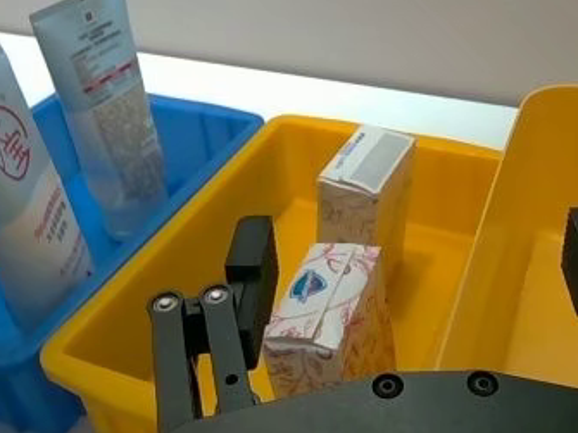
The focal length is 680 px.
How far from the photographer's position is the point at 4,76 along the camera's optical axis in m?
0.34

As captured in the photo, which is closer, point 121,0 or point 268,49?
point 121,0

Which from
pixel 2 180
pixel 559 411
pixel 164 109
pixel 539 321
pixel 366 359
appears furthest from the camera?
pixel 164 109

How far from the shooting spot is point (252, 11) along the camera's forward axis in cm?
65.1

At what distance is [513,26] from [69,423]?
1.402 feet

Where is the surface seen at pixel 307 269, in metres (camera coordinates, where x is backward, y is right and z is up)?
(-0.297, 0.009, -0.023)

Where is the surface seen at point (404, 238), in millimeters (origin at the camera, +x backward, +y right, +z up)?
(-428, 74, -14)

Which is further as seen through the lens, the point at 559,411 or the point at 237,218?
the point at 237,218

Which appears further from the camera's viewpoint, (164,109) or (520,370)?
(164,109)

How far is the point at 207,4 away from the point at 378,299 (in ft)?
1.48

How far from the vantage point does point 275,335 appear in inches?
10.82

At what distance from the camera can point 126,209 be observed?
0.45 meters

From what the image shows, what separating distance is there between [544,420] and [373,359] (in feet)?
0.67

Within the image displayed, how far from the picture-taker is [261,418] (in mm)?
123

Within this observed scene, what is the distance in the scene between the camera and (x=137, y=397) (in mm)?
312

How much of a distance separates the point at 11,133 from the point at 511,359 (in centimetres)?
28.8

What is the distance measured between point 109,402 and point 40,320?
0.09 metres

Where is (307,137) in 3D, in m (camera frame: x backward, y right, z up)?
(-0.470, 0.014, 0.055)

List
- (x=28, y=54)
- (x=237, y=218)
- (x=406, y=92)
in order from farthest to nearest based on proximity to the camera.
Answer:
1. (x=28, y=54)
2. (x=406, y=92)
3. (x=237, y=218)

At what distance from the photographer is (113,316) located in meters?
0.36

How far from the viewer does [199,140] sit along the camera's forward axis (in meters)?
0.51

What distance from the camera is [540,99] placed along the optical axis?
1.226 feet

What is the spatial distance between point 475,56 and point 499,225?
0.27m
